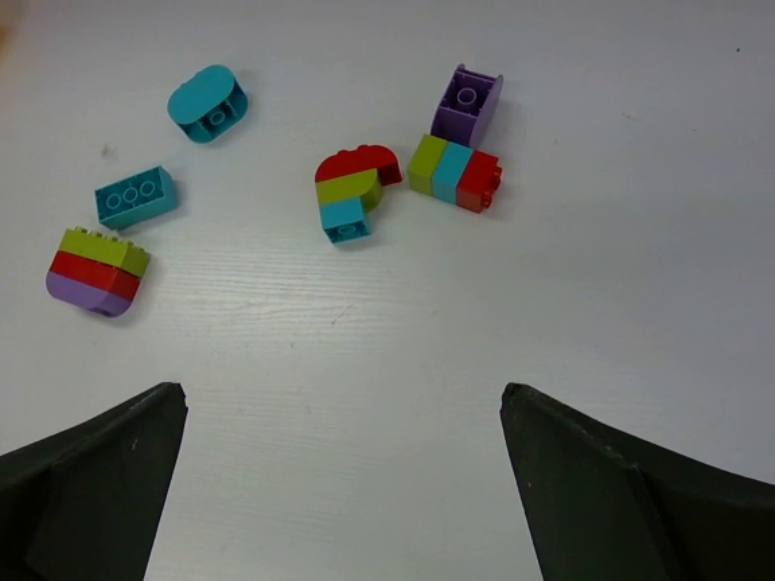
| the rounded teal lego seen at [211, 101] or the purple lego seen at [468, 104] farther away | the rounded teal lego |
| the rounded teal lego seen at [211, 101] measured width | 0.059m |
| the purple lego seen at [468, 104] measured width | 0.036m |
